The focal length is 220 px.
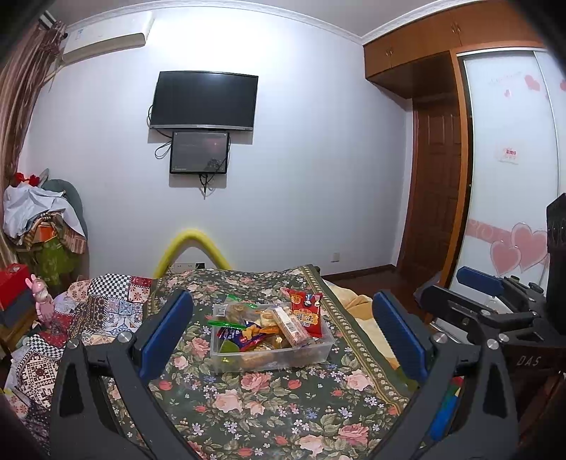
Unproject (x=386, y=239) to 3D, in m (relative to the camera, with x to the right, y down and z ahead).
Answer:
(1.141, 0.125, 2.228)

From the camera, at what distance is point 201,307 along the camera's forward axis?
0.56m

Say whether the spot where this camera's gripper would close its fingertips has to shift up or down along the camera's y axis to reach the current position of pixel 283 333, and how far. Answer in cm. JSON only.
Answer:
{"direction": "down", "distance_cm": 17.8}

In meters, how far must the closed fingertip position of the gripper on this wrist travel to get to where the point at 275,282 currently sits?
0.71

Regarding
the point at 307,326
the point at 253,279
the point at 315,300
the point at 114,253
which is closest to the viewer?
the point at 307,326

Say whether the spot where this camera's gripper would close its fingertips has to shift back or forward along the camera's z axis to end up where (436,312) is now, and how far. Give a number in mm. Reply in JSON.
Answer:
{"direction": "back", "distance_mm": 26}

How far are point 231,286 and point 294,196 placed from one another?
3.533 ft

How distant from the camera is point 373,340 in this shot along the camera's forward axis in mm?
473

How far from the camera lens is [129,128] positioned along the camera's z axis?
1.12 metres

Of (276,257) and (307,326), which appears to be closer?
(307,326)

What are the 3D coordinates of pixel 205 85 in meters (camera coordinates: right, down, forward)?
(-0.528, -0.970, 1.171)

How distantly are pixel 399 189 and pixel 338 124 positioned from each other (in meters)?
1.02

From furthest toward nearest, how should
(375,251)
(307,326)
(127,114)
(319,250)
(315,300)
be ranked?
(375,251), (319,250), (127,114), (315,300), (307,326)

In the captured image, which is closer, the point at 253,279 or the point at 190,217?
the point at 253,279

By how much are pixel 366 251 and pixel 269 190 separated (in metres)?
1.23

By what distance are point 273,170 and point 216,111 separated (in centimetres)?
60.6

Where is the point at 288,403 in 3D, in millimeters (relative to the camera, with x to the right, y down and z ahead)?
(9, 320, 301)

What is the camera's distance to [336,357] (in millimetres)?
426

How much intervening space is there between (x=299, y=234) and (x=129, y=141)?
4.985 feet

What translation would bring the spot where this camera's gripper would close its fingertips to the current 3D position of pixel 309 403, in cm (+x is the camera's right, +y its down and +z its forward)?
(4.8, 28.6, 17.0)

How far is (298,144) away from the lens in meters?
1.60

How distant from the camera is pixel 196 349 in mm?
417

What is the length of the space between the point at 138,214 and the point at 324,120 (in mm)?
1618

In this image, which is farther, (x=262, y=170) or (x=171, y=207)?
(x=262, y=170)

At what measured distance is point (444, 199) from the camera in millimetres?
1643

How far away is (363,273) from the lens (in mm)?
2202

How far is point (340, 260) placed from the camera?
2052 millimetres
